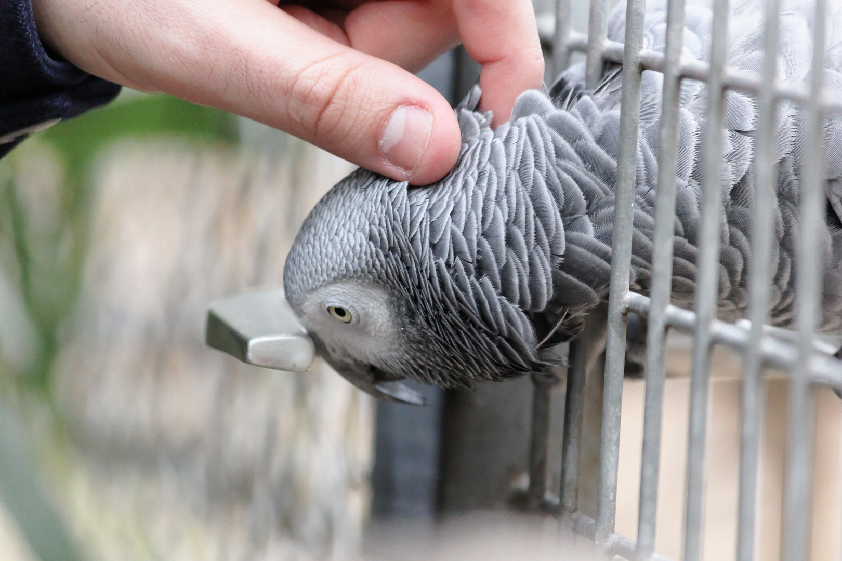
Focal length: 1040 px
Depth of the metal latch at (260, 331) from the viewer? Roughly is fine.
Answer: Roughly 0.23 meters.
